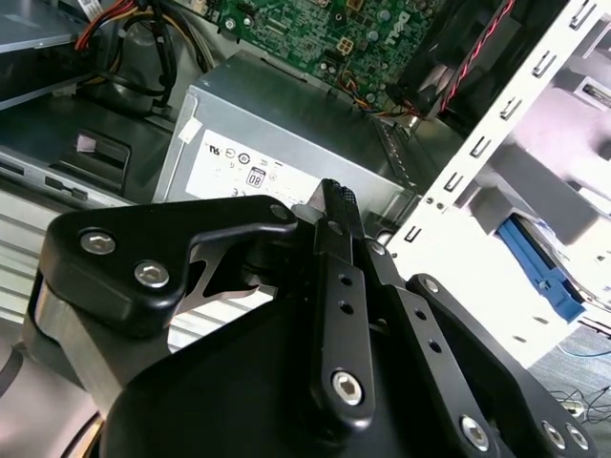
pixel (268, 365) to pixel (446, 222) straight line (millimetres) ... 382
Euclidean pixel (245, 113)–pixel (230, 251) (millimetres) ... 115
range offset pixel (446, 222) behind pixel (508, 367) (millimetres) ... 326
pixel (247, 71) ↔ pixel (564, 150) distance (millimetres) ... 307
